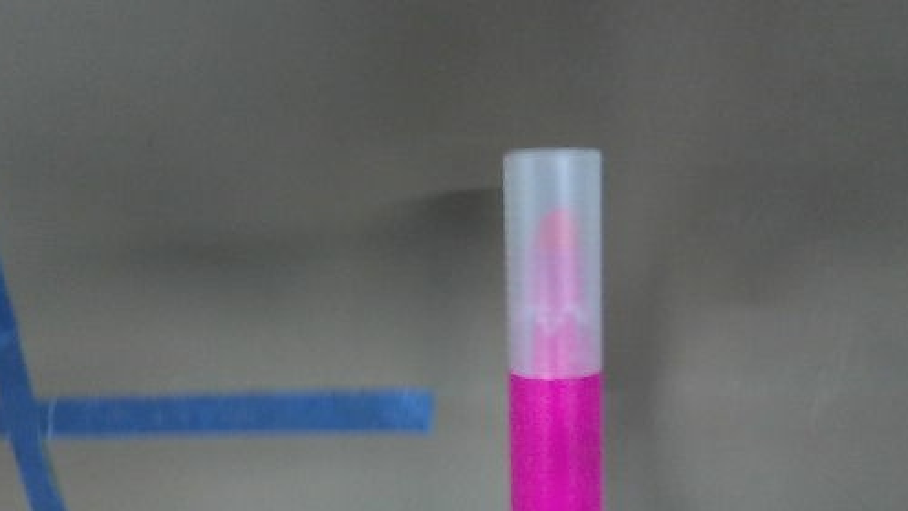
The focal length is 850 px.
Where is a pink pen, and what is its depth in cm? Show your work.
Pixel: (551, 184)
Endpoints: (512, 447), (600, 447)
Size in pixels = 600 - 512 = 88 px
Physical size ≈ 1.4 cm
Depth = focal length * physical size / size in pixels = 850 * 1.4 / 88 = 13.5 cm
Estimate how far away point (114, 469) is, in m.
0.205
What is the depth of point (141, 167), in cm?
17.9
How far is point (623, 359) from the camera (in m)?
0.169
